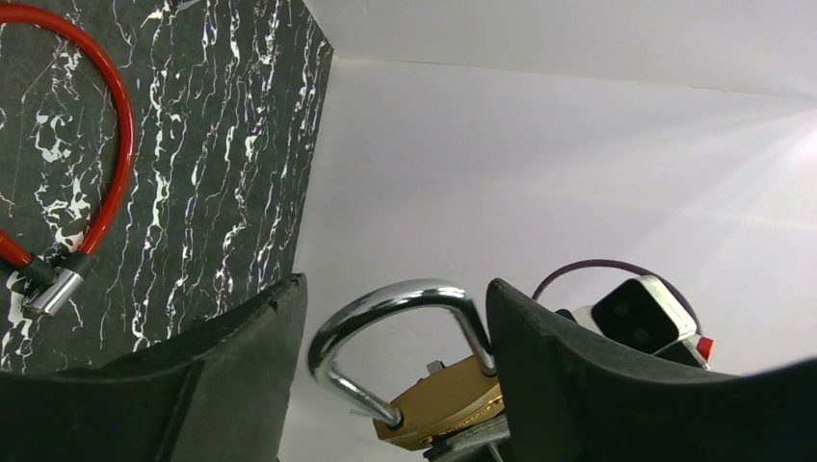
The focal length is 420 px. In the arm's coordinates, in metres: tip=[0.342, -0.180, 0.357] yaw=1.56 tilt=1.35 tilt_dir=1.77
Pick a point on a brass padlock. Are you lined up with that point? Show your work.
Brass padlock: pixel (452, 399)
Spot straight below the gripper: left of the image
Gap right in the image ≈ -0.020 m (measured in the arm's xy plane; from this camera angle, the point appears right of the landing spot)
Gap up in the image ≈ -0.036 m
Image right, in the arm's axes = (cos(yaw), sin(yaw)) = (cos(1.56), sin(1.56)) = (0.011, 1.000)
Image up, in the arm's axes = (-sin(yaw), cos(yaw)) = (-1.000, 0.011)
Move = gap right × image right + gap up × image up = -0.020 × (0.011, 1.000) + (-0.036) × (-1.000, 0.011) = (0.036, -0.020) m
Target = tip + move = (0.342, -0.180) + (0.036, -0.020) = (0.378, -0.200) m
Length of the move = √(0.036² + (-0.020)²) = 0.041 m
Lined up (within 0.02 m)? 0.041 ≥ 0.02, so no
